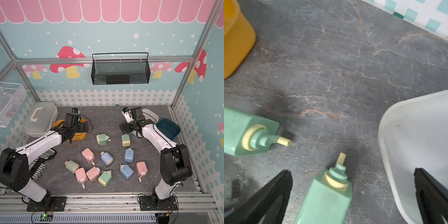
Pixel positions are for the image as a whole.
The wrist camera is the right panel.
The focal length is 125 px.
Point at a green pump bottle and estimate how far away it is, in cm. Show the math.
Position in the image: (328, 199)
Edges: (310, 185), (350, 203)
Size in the image = sqrt((350 - 310)^2 + (203 - 185)^2) = 44 px
Physical size ≈ 5.2 cm
Distance = focal length * physical size / size in the image = 125 * 5.2 / 44 = 14.8 cm
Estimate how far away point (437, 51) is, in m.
0.291
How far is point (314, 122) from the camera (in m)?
0.248
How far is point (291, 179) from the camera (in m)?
0.095
